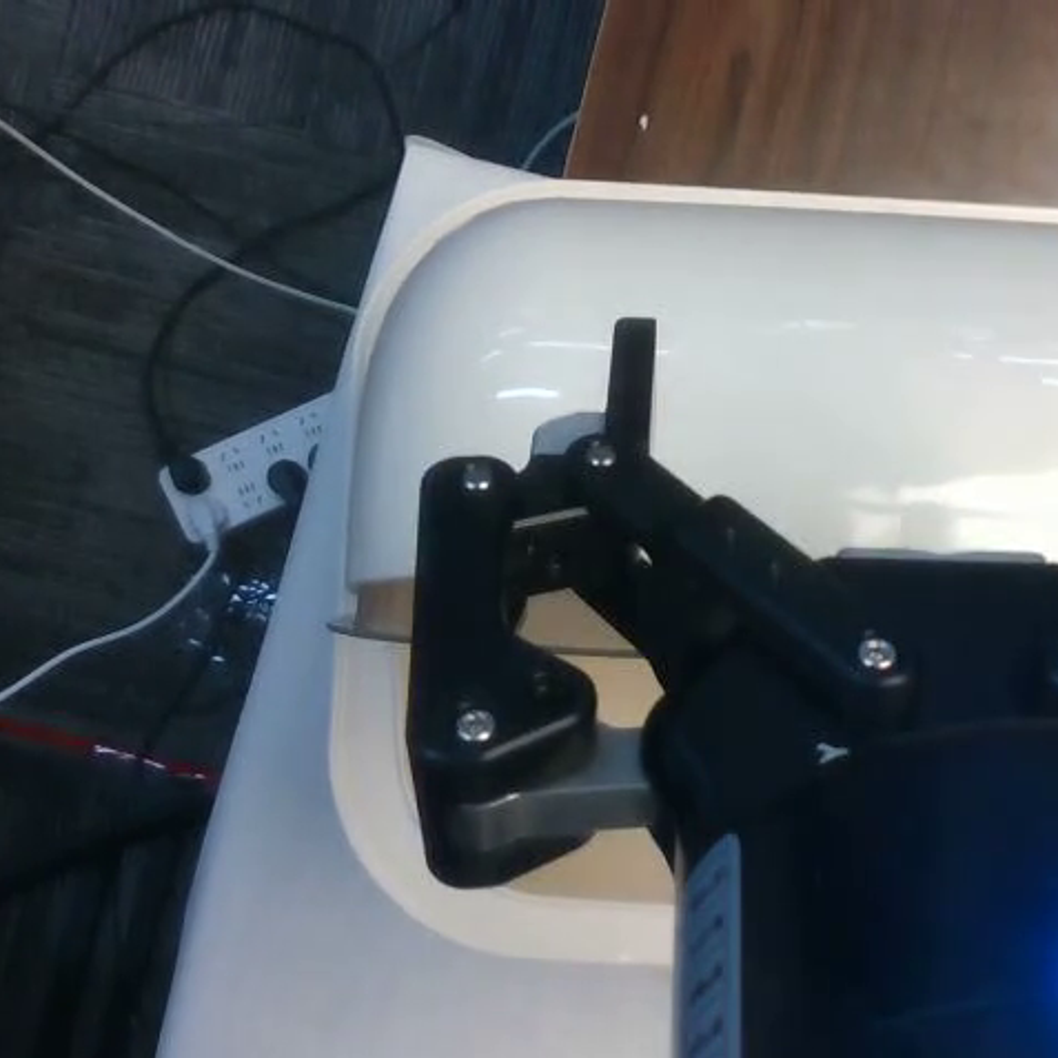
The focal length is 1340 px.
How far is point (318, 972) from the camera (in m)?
0.581
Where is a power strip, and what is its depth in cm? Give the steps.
Pixel: (240, 460)
Opposite edges: (241, 434), (275, 509)
Size in the image = sqrt((275 - 241)^2 + (509 - 434)^2) = 82 px
True size ≈ 8.4 cm
Depth = focal length * true size / size in the image = 1340 * 8.4 / 82 = 137.3 cm
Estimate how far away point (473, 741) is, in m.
0.152
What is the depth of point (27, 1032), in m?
1.320
